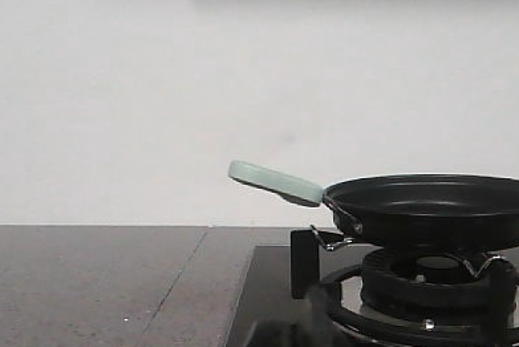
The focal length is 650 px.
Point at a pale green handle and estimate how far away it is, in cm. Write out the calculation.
Position in the image: (296, 189)
Edges: (229, 167), (322, 199)
Apparent size = sqrt((322 - 229)^2 + (199 - 167)^2) = 98 px
Physical size: about 6.3 cm
Distance from the camera = focal length * physical size / apparent size = 650 * 6.3 / 98 = 41.8 cm
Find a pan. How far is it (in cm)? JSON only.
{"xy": [450, 218], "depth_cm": 38.7}
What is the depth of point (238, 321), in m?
0.467
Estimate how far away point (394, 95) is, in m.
0.721
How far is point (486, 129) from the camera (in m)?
0.729
